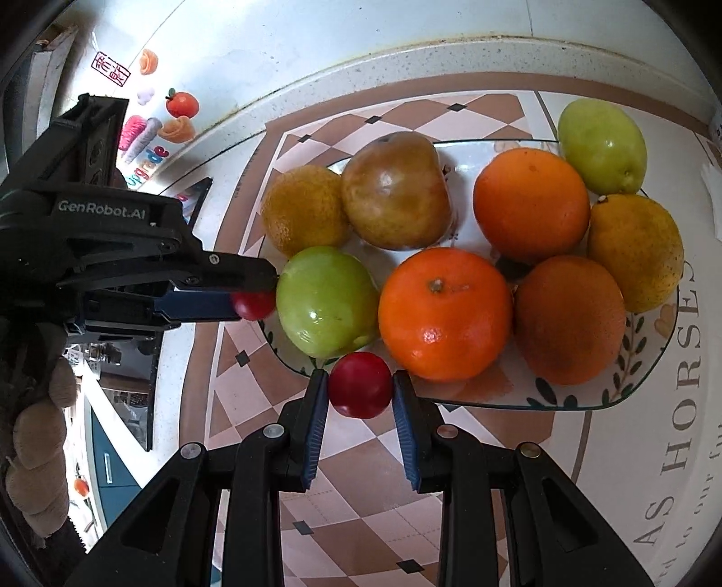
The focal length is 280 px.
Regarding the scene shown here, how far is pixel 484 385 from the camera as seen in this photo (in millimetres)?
118

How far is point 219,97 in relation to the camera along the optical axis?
261mm

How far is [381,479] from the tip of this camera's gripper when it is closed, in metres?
0.070

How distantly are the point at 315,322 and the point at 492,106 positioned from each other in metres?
0.234

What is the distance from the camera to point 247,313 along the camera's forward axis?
0.150m

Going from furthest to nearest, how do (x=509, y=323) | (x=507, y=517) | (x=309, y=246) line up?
(x=309, y=246) → (x=509, y=323) → (x=507, y=517)

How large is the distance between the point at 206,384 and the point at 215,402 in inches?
0.89

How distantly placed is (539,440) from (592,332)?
0.075m

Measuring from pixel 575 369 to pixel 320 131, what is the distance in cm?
30.4

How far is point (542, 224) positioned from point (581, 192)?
3.1 centimetres

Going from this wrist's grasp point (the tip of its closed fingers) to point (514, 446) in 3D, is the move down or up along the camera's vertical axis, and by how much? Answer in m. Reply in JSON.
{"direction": "down", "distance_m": 0.039}

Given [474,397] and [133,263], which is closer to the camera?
[133,263]

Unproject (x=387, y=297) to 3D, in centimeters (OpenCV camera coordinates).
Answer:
(1.2, -0.4, 11.8)

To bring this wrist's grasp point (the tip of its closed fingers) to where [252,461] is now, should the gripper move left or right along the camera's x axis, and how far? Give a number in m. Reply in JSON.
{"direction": "left", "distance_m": 0.029}

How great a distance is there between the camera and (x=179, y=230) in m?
0.084

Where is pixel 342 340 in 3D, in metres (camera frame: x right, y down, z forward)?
(-0.008, 0.016, 0.133)

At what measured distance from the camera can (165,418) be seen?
25.4cm

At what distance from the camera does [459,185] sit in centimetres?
16.1

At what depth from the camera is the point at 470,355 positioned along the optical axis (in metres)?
0.102

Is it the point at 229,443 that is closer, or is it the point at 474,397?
the point at 474,397

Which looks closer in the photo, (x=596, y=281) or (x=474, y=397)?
(x=596, y=281)

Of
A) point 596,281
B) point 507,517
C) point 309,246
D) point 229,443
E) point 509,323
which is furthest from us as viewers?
point 229,443

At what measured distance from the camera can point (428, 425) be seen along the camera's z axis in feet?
0.261

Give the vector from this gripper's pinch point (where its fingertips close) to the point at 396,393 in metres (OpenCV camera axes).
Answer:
(0.014, -0.003, -0.023)

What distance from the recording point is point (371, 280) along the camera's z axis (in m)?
0.143

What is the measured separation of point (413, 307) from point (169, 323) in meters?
0.133

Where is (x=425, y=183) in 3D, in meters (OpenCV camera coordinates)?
(0.030, -0.056, 0.117)
